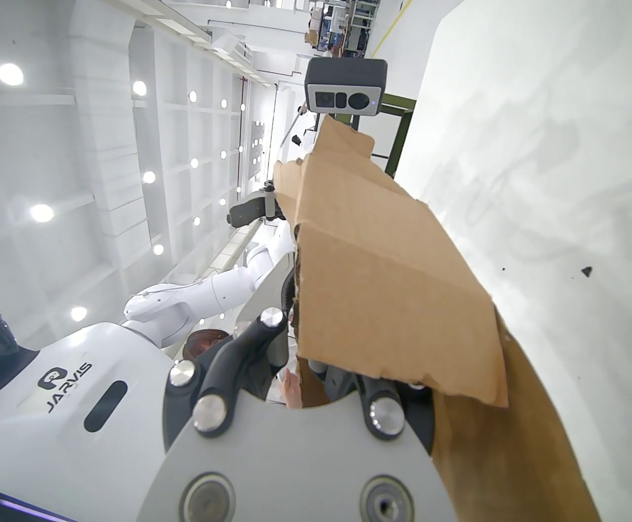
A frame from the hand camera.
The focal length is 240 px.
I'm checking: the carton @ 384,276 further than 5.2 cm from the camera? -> yes
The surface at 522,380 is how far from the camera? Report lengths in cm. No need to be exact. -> 6 cm
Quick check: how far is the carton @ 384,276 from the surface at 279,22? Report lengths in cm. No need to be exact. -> 567 cm
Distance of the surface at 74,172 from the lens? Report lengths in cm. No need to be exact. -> 308 cm
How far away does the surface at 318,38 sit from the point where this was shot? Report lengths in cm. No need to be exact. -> 404 cm
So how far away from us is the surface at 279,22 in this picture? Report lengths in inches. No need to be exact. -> 155 in
